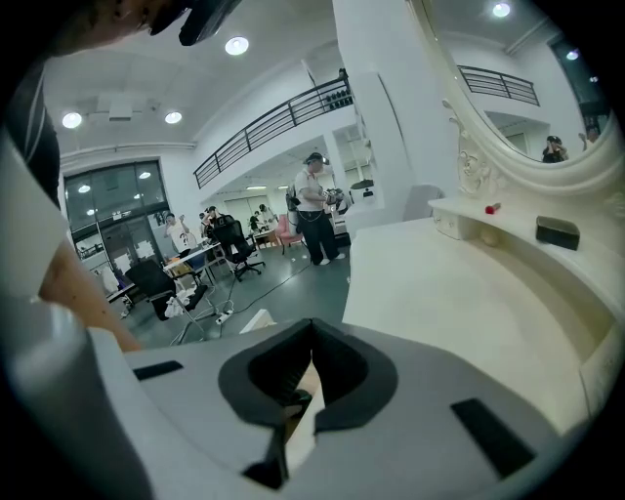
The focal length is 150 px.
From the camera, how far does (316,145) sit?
10.416 feet

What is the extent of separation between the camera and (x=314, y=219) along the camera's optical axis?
198.7cm

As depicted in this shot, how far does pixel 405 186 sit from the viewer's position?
948 mm

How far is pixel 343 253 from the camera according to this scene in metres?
2.285

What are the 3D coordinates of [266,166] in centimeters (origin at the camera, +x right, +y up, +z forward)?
(-130.2, 227.5, 371.8)

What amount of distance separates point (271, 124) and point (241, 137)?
3.563ft

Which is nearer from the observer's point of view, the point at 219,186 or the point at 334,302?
the point at 334,302

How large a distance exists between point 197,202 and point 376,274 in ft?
21.292

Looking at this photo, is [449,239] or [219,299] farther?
[219,299]

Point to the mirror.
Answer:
(518, 89)

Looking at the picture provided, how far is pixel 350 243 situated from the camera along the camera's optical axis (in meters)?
2.635

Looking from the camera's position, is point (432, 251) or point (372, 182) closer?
point (432, 251)

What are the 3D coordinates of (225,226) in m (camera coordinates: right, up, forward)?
(-1.384, 0.342, 2.117)

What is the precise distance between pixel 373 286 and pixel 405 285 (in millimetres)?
60

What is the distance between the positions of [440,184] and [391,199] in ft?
1.661

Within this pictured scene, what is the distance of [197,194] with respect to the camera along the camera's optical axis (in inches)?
182.05

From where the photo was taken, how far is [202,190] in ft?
14.946

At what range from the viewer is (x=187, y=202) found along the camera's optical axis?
168.08 inches
